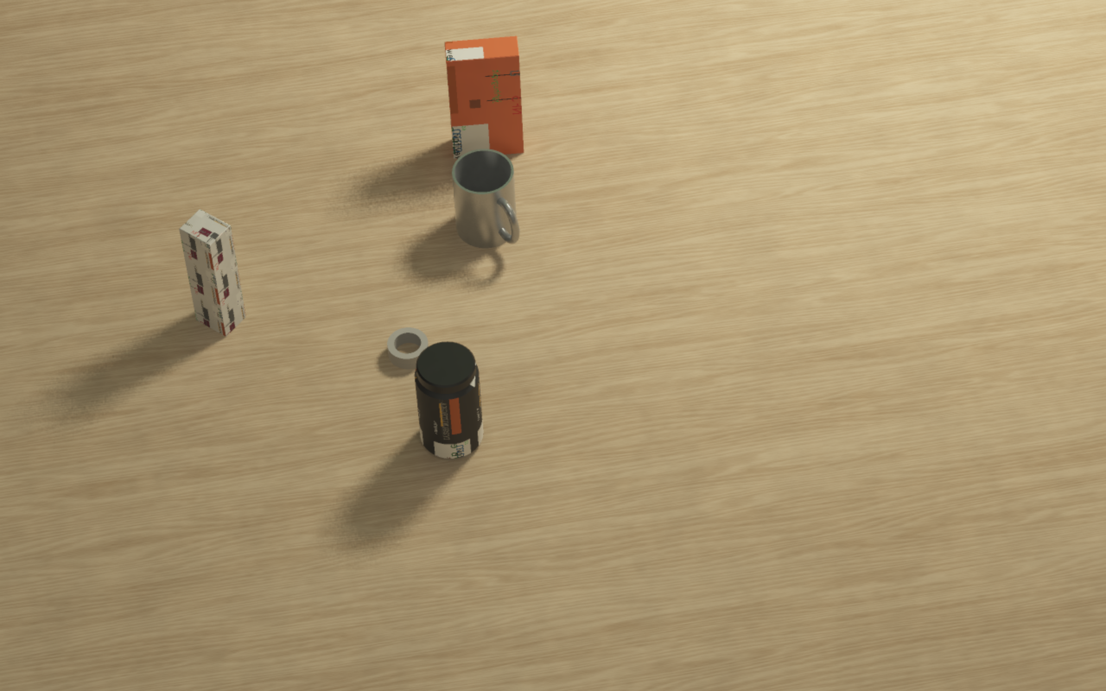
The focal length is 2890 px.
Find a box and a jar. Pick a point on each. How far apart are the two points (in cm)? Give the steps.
Box: pixel (212, 272), depth ~ 334.7 cm
Jar: pixel (448, 400), depth ~ 322.1 cm
Offset across the image ~ 31.4 cm
Depth offset = 334.7 - 322.1 = 12.6 cm
Distance = sqrt(offset across the image**2 + depth offset**2) = sqrt(31.4**2 + 12.6**2) = 33.8 cm
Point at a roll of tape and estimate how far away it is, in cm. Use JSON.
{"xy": [403, 339], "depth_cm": 341.4}
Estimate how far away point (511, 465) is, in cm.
330.2
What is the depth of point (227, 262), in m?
3.358
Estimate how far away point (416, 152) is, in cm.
361.8
